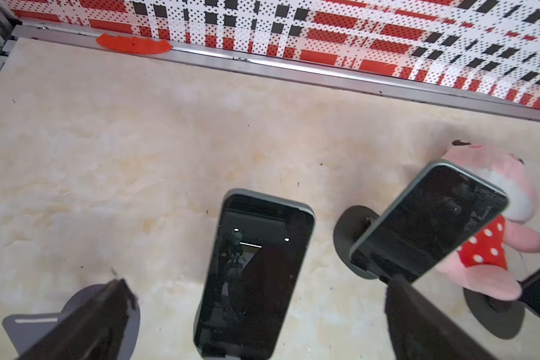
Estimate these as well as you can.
A list sorted from nearest to farthest from the camera puts the phone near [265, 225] before the pink plush toy. Is that order correct or wrong?

correct

If I crop the image to keep only what lies left of the gripper, will the pink plush toy still be in the crop?

no

Suppose the pink plush toy stays put and the phone is blown away from it. Would the phone drift to the right in the photo?

no

